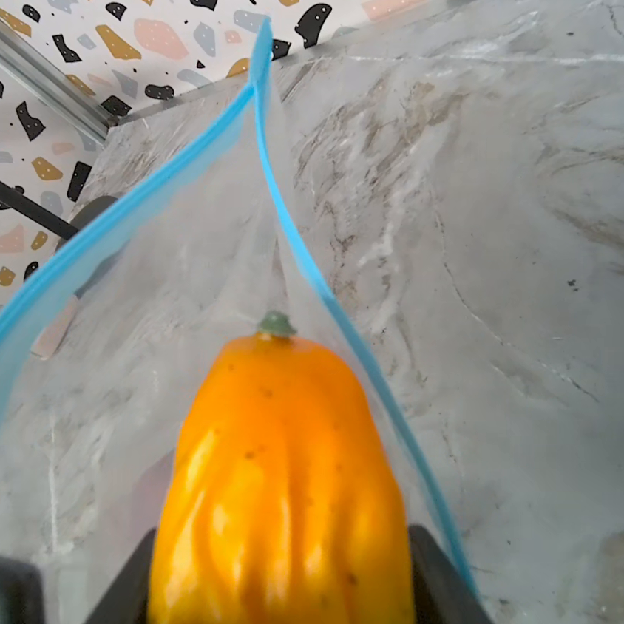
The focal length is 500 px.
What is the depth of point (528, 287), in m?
0.25
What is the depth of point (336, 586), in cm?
6.1
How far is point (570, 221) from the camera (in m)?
0.25
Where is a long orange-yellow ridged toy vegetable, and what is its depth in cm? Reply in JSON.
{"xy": [279, 574], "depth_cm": 6.1}
